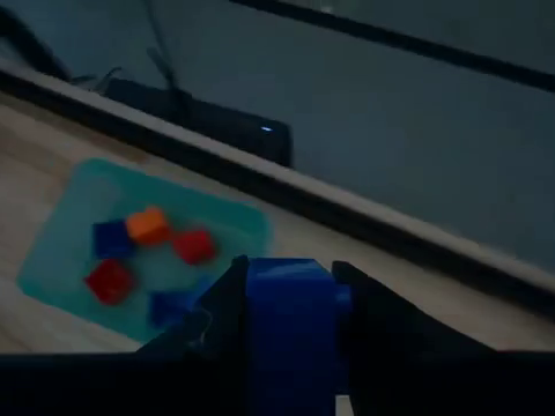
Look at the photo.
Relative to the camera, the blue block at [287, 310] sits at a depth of 3.1in.
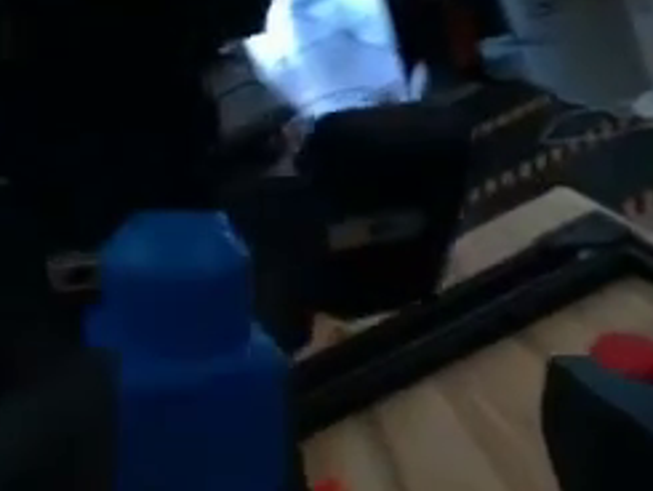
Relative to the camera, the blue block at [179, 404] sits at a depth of 5.5in.
